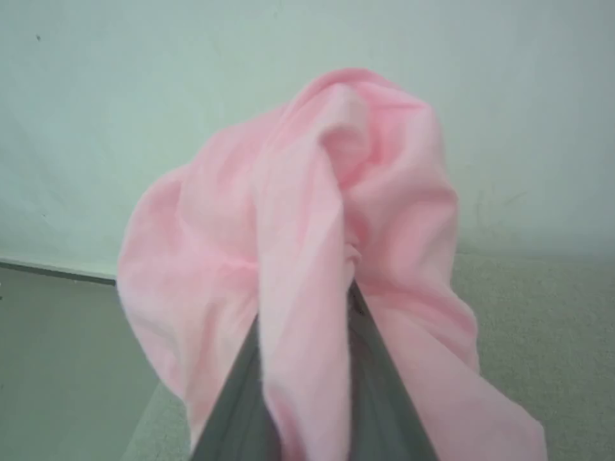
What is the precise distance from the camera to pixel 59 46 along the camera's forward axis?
42.6 cm

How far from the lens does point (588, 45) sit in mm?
238

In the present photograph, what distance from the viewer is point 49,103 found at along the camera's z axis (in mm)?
520

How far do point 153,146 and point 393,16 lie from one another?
1.361 ft

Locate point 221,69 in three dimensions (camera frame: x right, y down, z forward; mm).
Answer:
(-102, -192, 375)

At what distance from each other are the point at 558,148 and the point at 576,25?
12.1 centimetres

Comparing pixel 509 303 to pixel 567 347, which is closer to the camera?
pixel 567 347

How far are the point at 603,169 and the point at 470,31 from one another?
210mm

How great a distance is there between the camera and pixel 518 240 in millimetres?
417

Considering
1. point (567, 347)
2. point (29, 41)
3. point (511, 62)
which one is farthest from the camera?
point (29, 41)

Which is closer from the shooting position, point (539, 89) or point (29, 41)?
point (539, 89)

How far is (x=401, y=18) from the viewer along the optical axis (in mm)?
274

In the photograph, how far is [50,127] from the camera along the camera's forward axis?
0.557m

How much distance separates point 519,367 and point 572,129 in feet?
0.779

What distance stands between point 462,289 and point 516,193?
164mm

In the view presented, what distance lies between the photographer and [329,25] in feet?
0.982

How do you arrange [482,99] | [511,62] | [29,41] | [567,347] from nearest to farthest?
[567,347]
[511,62]
[482,99]
[29,41]

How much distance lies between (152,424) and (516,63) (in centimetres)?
44.3

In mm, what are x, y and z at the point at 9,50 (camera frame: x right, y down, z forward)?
(-443, -268, 458)

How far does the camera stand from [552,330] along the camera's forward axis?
0.249 meters

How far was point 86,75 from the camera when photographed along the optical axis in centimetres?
45.2

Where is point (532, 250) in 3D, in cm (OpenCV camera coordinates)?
(31.4, 2.9, 42.2)

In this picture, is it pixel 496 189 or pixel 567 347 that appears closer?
pixel 567 347
